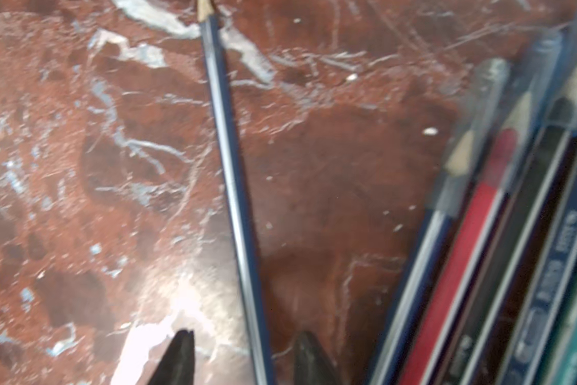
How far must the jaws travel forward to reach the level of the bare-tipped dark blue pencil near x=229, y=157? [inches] About 2.0 in.
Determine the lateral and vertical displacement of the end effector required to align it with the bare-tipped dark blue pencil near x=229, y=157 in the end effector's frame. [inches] 0.2 in left; 1.1 in up.
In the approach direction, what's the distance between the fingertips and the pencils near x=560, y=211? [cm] About 1.9 cm.
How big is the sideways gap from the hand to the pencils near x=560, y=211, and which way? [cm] 9.1 cm right.
